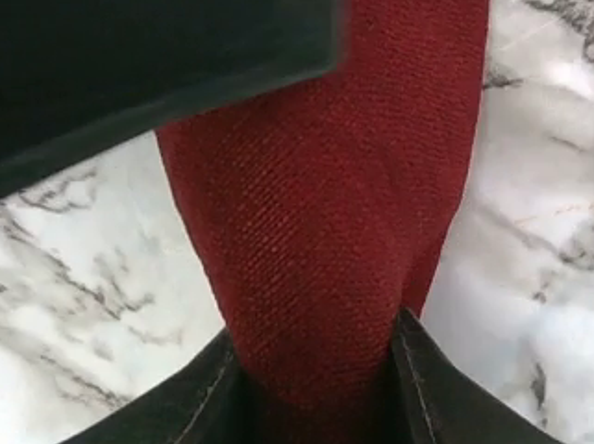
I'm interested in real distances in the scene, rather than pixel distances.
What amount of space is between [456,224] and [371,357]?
4.5 centimetres

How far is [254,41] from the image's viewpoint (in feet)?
0.277

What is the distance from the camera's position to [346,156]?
10.7 cm

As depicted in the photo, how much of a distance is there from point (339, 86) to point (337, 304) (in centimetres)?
3.2

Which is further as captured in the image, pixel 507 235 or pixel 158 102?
pixel 507 235

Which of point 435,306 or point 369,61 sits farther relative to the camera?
point 435,306

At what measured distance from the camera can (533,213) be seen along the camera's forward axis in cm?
14.2

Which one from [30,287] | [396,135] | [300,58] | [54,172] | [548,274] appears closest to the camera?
[54,172]

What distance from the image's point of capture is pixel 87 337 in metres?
0.183

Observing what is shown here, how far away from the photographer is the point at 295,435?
11.1 centimetres

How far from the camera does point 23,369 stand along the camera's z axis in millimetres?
191

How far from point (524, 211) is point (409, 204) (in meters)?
0.038

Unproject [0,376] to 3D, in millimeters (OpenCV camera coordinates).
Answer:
(-76, 40, 194)

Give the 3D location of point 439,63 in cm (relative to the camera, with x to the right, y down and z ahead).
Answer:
(2.3, -2.6, 11.7)

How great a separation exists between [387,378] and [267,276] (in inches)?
1.06

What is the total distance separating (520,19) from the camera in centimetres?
13.5

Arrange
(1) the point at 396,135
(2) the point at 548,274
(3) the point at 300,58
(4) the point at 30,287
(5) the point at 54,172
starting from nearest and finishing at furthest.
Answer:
(5) the point at 54,172
(3) the point at 300,58
(1) the point at 396,135
(2) the point at 548,274
(4) the point at 30,287

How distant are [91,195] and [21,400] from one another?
61 millimetres

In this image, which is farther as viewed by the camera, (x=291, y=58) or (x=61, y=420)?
(x=61, y=420)

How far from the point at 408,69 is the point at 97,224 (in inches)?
3.64

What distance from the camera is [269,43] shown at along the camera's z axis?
86 mm

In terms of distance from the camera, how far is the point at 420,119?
11.5cm

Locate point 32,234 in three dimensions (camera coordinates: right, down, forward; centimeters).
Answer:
(-6.4, 0.3, 18.1)
